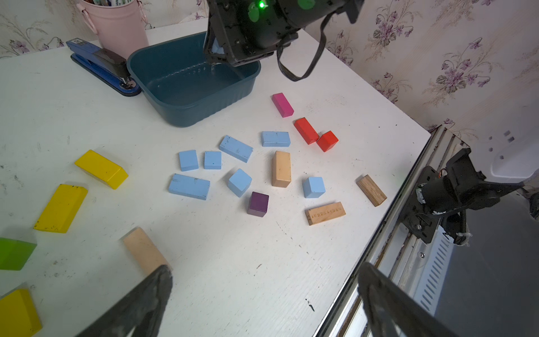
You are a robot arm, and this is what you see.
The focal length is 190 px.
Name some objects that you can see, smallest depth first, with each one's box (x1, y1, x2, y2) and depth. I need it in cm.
1. yellow block: [34, 184, 88, 233]; 25.4 cm
2. wooden block: [123, 227, 170, 275]; 25.8 cm
3. yellow block: [75, 150, 128, 190]; 28.1 cm
4. blue block: [168, 174, 210, 200]; 31.3 cm
5. purple cube: [247, 192, 269, 217]; 31.4 cm
6. blue block: [228, 169, 252, 197]; 32.5 cm
7. blue block: [179, 150, 199, 172]; 33.7 cm
8. wooden block: [306, 202, 346, 225]; 34.5 cm
9. blue stapler: [66, 38, 141, 96]; 34.7 cm
10. wooden block: [272, 151, 291, 188]; 34.8 cm
11. blue block: [303, 177, 325, 198]; 35.2 cm
12. pink bucket: [77, 0, 149, 60]; 35.5 cm
13. blue block: [219, 135, 253, 163]; 37.0 cm
14. wooden block: [357, 175, 387, 206]; 39.6 cm
15. blue block: [262, 131, 291, 147]; 40.1 cm
16. dark teal plastic bin: [127, 33, 261, 127]; 43.0 cm
17. red block: [294, 117, 319, 144]; 43.4 cm
18. pink block: [272, 93, 294, 118]; 45.1 cm

